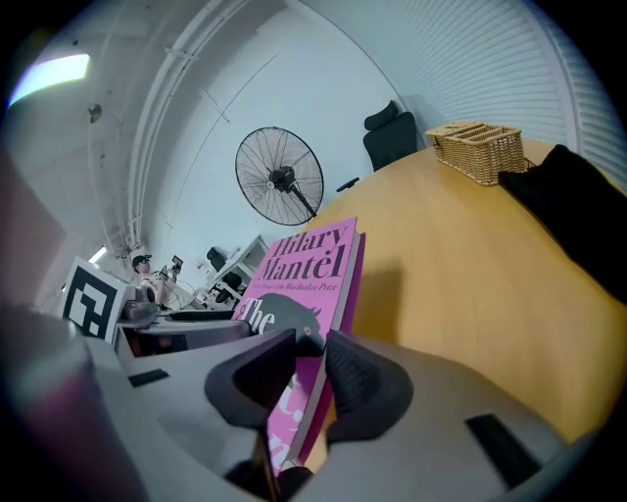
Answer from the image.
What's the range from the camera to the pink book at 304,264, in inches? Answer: 6.1 in or so.
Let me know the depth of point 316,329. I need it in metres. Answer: Roughly 0.101 m from the viewpoint.
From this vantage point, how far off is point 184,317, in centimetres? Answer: Looks like 14.7 cm.
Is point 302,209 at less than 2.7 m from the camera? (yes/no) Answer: Yes
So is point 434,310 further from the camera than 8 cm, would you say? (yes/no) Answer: Yes
